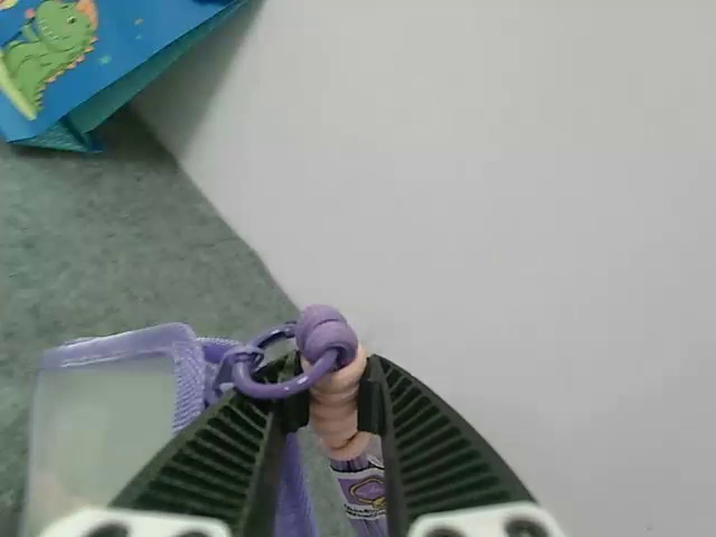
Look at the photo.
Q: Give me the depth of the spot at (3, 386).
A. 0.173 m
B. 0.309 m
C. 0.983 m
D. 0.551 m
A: B. 0.309 m
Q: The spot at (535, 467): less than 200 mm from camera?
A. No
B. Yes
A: A. No
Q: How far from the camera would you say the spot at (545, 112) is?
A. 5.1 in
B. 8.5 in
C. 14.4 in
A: C. 14.4 in
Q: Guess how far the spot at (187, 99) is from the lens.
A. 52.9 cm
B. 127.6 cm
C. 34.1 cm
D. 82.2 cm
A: A. 52.9 cm
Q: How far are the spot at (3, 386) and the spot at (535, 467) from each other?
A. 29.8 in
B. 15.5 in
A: B. 15.5 in
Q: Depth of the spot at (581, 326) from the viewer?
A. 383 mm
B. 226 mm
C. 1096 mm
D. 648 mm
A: A. 383 mm
